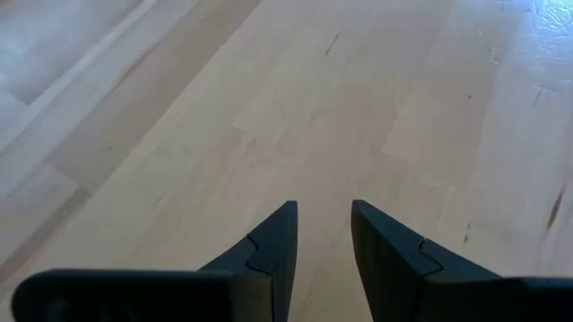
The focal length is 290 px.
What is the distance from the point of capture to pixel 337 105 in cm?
19.3

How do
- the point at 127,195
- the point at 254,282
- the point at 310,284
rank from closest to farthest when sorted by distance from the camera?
the point at 254,282
the point at 310,284
the point at 127,195

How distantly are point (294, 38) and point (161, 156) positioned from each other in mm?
129

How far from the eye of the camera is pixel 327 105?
0.635 feet

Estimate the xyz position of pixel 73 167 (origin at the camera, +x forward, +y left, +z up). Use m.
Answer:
(0.185, 0.139, -0.003)

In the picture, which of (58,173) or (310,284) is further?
(58,173)

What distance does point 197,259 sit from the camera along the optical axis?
0.158 meters

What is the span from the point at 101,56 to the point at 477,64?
0.916 feet

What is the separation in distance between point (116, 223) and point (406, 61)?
0.711 ft

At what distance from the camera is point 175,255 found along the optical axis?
15.9cm

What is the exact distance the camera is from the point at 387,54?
20.9 cm

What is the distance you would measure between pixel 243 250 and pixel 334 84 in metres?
0.158

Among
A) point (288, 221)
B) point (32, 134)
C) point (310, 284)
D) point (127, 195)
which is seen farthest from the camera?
point (32, 134)

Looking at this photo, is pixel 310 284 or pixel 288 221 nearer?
pixel 288 221

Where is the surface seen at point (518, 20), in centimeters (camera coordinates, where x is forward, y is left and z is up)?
(21.5, -17.2, 10.8)

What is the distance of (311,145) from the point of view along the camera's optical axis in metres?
0.182

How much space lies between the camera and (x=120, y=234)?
0.166 m

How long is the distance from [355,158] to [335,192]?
2.5 cm

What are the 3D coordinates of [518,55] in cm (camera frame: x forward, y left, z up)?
(20.2, -16.2, 7.7)

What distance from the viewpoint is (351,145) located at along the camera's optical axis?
0.181 m

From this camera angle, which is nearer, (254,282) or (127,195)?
(254,282)

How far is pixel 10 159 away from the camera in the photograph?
19.0 cm

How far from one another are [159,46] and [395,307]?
0.780 feet
